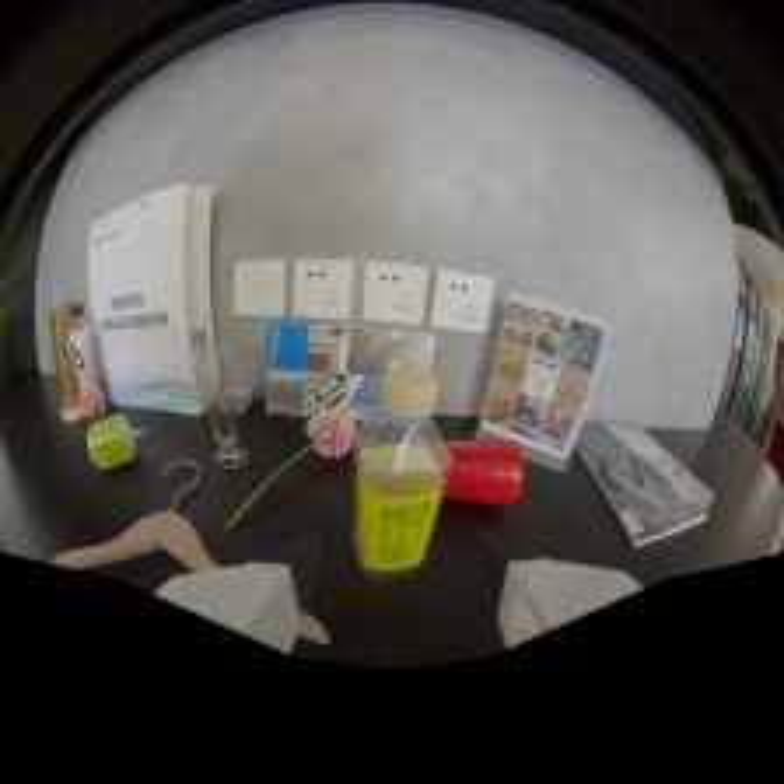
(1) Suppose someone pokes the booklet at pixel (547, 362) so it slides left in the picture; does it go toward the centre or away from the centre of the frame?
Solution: toward the centre
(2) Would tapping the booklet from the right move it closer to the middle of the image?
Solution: yes
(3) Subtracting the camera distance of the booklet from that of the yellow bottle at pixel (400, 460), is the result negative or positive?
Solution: negative
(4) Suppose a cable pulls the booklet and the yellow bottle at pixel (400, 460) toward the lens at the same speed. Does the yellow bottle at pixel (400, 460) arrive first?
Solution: yes
